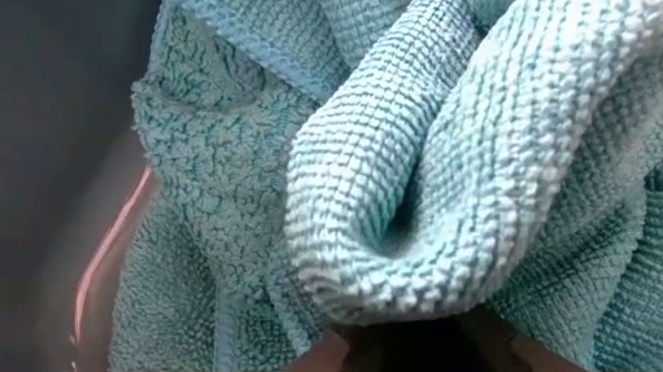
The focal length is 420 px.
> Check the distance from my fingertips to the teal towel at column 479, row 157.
0.051 meters
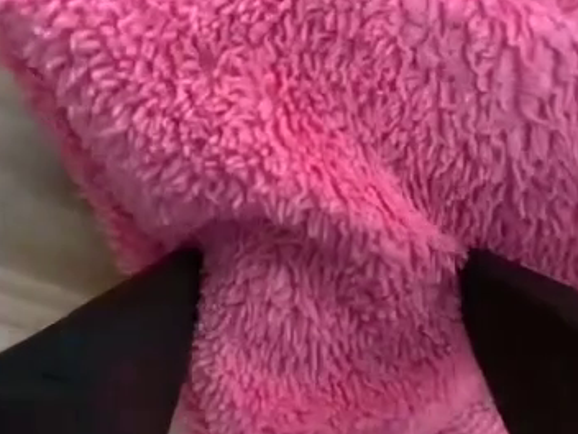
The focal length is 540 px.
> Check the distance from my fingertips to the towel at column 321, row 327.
0.017 meters
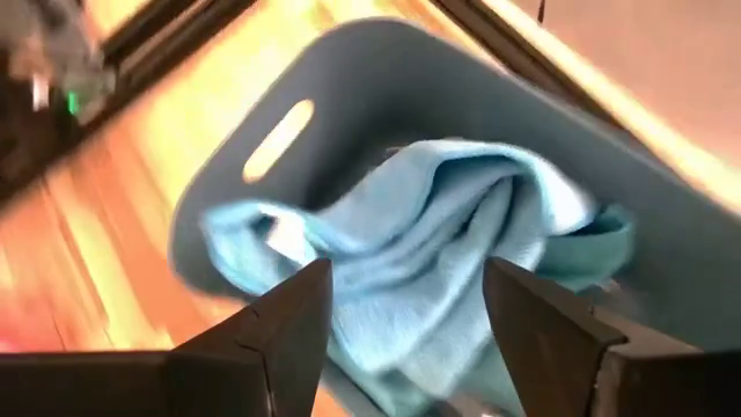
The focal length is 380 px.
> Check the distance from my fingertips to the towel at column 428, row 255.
0.087 meters
